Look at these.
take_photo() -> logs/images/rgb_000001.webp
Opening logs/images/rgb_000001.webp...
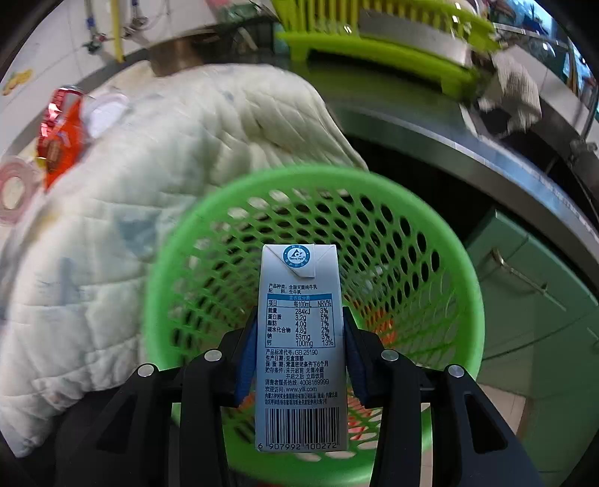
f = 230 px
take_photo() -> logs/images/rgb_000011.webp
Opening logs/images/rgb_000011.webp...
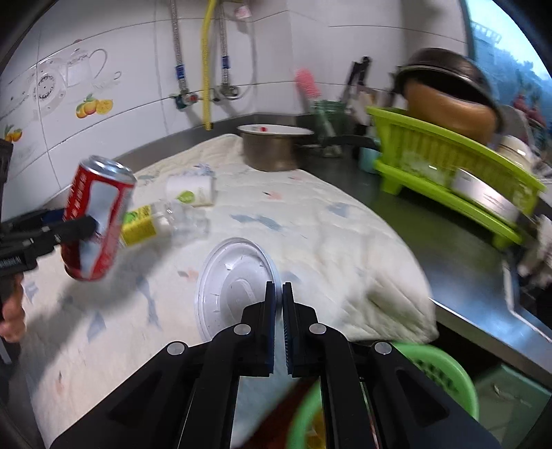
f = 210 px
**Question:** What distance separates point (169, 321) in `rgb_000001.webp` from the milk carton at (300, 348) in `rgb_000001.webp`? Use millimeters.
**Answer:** 118 mm

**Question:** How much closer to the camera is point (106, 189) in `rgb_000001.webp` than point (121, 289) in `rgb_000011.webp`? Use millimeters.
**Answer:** 100 mm

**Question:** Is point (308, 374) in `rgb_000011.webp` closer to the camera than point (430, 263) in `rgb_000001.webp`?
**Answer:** Yes

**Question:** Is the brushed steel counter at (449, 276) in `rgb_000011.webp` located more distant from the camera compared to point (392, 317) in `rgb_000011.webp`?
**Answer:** No

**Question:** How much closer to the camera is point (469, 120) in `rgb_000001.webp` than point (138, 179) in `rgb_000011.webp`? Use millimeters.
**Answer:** 235 mm

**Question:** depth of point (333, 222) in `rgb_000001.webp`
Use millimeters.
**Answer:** 266 mm

